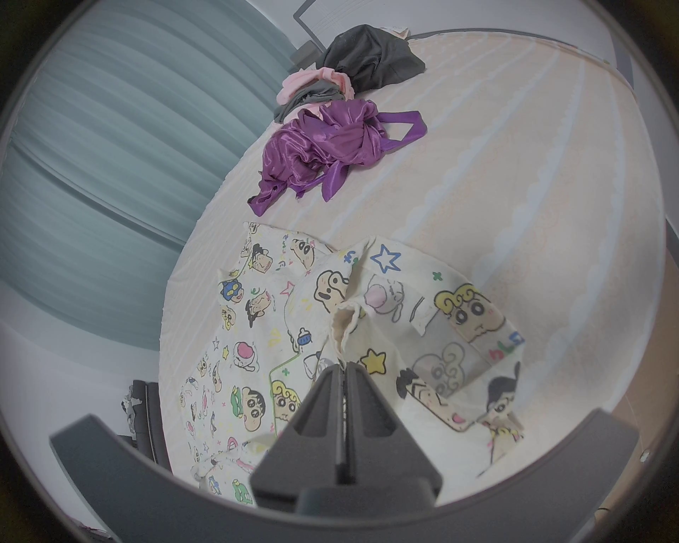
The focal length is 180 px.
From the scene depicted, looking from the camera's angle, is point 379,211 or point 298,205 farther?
point 298,205

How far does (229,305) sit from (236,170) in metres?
0.854

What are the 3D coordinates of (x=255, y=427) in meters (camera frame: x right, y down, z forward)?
(-0.103, 0.192, 0.171)

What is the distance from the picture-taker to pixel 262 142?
70.1 cm

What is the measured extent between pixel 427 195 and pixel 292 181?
8.90 inches

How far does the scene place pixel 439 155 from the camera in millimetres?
167

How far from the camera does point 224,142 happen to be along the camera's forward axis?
0.966 m

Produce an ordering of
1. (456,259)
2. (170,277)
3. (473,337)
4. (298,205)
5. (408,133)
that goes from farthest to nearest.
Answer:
(170,277) → (298,205) → (408,133) → (456,259) → (473,337)

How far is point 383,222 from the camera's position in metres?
0.181

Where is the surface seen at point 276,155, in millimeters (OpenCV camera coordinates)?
(-107, -198, 274)

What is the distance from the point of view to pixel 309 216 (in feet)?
0.836

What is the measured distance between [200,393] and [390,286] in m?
0.439

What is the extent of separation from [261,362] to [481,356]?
22.4cm

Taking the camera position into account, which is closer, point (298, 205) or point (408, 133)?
point (408, 133)

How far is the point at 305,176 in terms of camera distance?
269 mm

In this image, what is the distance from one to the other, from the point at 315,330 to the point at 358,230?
11.2 centimetres

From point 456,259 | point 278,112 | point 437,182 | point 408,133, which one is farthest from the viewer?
point 278,112

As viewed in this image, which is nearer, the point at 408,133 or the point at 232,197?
the point at 408,133

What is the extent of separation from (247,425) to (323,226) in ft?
0.896

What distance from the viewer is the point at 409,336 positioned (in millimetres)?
131

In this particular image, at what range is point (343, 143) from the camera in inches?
7.50

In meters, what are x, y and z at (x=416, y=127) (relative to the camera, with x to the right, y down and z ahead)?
(0.099, -0.182, 0.185)

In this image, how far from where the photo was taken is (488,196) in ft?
0.413
